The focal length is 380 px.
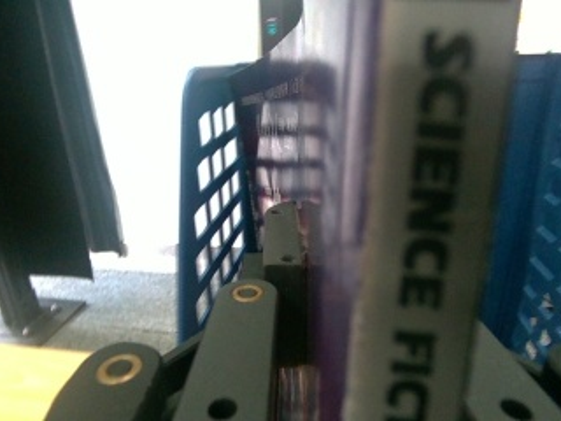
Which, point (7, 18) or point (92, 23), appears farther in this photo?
point (92, 23)

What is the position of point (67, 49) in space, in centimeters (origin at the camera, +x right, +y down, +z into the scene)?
(-82.4, -62.2, 146.8)

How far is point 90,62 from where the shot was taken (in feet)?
5.09

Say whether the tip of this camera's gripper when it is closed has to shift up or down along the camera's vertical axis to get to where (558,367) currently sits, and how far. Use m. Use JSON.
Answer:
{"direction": "down", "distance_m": 0.017}

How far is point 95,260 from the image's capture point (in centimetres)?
183.7

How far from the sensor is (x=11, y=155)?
1.21 metres

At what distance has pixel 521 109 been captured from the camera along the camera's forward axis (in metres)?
0.20

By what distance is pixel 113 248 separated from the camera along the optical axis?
1.81 meters

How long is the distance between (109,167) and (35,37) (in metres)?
0.70

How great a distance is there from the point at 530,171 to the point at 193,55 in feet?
4.98

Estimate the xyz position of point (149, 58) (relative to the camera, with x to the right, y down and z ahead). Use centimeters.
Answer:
(-52.5, -61.1, 153.0)

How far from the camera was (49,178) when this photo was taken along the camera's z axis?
123.7 cm

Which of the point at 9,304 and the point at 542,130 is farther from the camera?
the point at 9,304

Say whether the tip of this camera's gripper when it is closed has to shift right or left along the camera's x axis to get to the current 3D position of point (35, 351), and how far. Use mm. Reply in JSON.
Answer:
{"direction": "left", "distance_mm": 264}

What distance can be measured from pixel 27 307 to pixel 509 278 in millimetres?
1600

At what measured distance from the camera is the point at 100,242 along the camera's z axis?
5.783 feet

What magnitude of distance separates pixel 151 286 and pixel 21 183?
2.038ft

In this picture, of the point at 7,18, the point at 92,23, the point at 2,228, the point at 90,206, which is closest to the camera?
the point at 7,18

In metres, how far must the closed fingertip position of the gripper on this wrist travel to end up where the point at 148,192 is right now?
1.74

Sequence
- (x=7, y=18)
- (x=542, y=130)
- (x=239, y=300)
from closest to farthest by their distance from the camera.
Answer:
1. (x=239, y=300)
2. (x=542, y=130)
3. (x=7, y=18)

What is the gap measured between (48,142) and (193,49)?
65.3cm

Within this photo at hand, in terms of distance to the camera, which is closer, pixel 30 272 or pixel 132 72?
pixel 30 272

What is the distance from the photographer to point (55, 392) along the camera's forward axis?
34.6cm

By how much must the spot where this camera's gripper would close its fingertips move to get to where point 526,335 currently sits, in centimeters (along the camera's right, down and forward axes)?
(12.9, 6.4, 10.0)

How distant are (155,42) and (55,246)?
2.823 feet

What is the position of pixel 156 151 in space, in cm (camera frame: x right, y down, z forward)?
(-53.8, -25.7, 166.5)

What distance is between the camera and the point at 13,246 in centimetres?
131.5
